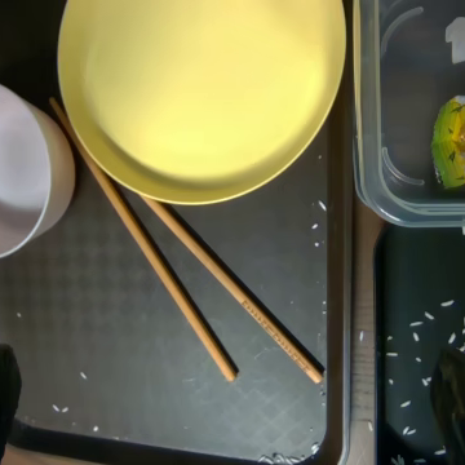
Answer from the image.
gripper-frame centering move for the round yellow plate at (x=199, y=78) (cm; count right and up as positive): -1.5, 4.8
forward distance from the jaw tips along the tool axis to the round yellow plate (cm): 22.1
